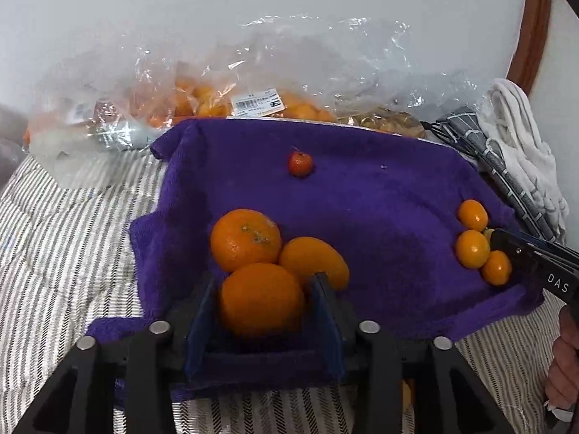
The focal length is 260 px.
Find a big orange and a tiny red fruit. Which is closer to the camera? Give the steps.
Big orange: pixel (243, 237), depth ≈ 13.5 cm
Tiny red fruit: pixel (301, 163), depth ≈ 21.7 cm
Compare the depths: 13.5 < 21.7
Answer: big orange
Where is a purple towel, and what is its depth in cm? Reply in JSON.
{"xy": [382, 197], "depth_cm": 22.0}
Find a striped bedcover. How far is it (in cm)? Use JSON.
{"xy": [50, 265], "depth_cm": 13.6}
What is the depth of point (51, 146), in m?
0.21
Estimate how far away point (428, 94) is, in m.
0.27
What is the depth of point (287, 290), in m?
0.10
